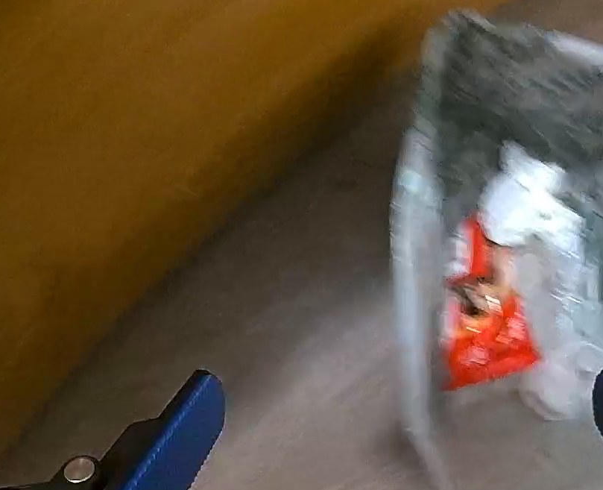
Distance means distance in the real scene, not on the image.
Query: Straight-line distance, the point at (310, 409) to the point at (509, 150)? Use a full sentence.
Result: Taking depth into account, the point at (310, 409) and the point at (509, 150) are 33.1 centimetres apart.
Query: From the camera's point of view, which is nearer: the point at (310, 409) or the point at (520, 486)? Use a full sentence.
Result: Of the point at (310, 409) and the point at (520, 486), nearest the camera position is the point at (520, 486).
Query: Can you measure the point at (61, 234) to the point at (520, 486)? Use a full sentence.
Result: The Euclidean distance from the point at (61, 234) to the point at (520, 486) measures 31.1 centimetres.
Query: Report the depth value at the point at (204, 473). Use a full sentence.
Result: The point at (204, 473) lies at roughly 45.9 centimetres from the camera.
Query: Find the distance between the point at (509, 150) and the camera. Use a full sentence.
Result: The camera is separated from the point at (509, 150) by 41.5 centimetres.
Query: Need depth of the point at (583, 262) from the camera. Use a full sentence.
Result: From the lens, the point at (583, 262) is about 38.9 centimetres away.
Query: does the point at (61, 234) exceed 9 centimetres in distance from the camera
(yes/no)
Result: Yes
